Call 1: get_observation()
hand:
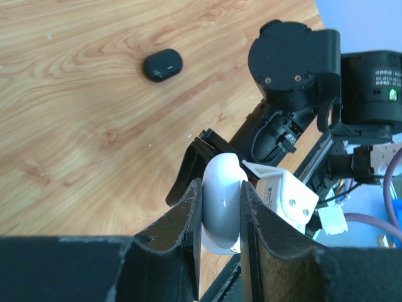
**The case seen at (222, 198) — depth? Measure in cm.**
13.4 centimeters

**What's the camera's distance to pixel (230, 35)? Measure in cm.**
51.5 centimeters

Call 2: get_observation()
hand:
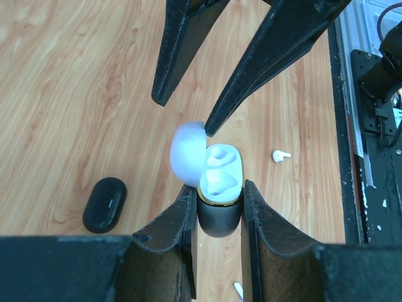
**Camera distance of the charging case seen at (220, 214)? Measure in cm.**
12.0 centimeters

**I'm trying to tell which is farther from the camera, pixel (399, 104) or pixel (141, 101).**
pixel (399, 104)

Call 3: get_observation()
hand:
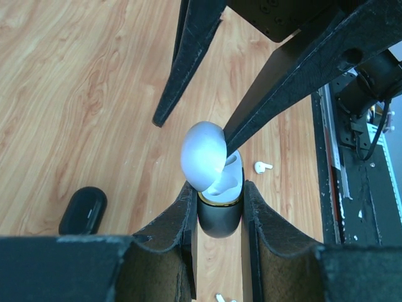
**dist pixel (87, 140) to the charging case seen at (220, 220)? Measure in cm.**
30.3 centimeters

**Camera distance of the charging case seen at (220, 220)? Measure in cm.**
12.3 centimeters

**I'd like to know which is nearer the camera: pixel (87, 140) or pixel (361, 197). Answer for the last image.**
pixel (87, 140)

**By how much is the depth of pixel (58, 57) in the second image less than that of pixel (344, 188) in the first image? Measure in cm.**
28.1 centimeters

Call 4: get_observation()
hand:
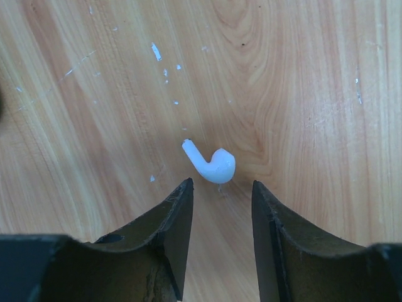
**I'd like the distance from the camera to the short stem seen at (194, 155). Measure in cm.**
15.0 centimeters

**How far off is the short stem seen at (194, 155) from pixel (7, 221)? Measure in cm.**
14.2 centimeters

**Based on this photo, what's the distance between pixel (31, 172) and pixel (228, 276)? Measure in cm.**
14.1 centimeters

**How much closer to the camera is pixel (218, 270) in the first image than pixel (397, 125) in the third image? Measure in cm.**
10.0 centimeters

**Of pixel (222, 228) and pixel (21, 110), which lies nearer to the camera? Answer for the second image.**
pixel (222, 228)

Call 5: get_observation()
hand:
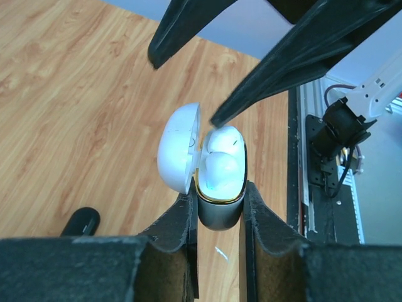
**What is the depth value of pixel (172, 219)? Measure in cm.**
9.1 centimeters

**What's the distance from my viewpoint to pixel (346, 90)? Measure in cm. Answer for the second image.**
49.4 centimeters

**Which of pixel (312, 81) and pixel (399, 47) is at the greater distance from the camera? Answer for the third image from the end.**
pixel (399, 47)

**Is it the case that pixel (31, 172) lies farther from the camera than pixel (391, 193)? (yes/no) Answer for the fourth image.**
yes

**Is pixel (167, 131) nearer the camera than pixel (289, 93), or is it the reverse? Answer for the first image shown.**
pixel (289, 93)

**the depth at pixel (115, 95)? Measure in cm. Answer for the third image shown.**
41.9 centimeters

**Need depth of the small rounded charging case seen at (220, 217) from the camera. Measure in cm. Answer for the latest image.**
11.5 centimeters

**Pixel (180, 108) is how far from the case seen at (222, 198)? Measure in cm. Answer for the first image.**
31.5 centimeters

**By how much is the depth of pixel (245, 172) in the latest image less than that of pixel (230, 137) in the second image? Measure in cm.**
28.8 centimeters

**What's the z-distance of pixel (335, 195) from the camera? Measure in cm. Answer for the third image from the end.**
43.0 centimeters

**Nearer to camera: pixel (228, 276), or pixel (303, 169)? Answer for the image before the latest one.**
pixel (303, 169)

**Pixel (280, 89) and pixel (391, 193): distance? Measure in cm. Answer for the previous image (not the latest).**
8.3 centimeters

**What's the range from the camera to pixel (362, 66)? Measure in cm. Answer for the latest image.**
74.9 centimeters

